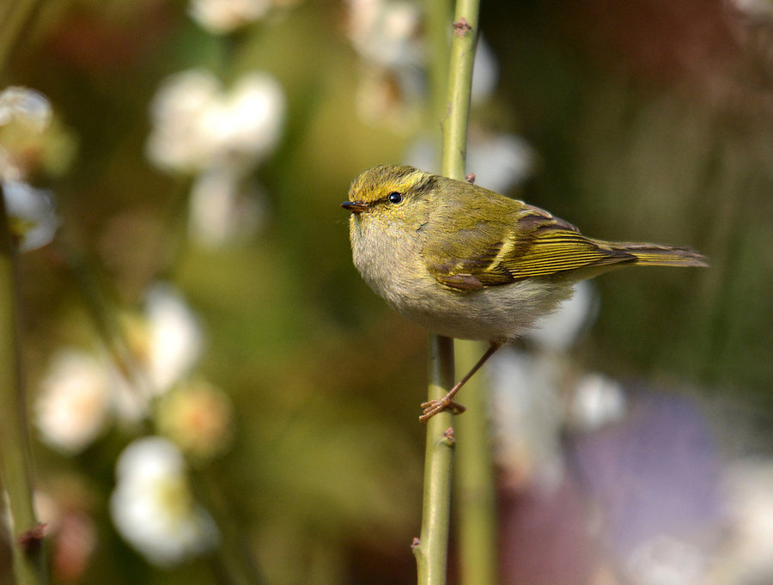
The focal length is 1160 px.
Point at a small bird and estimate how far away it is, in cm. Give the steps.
Location: (475, 258)
Edge pixels: (351, 237), (704, 265)
Size in the image = √((704 - 351)² + (265 - 237)²) = 354 px
Physical size ≈ 8.7 cm
Distance = focal length · physical size / size in the image = 1160 · 8.7 / 354 = 28.5 cm
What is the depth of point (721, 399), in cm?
33.2
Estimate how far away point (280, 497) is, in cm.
37.9
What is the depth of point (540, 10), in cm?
41.1
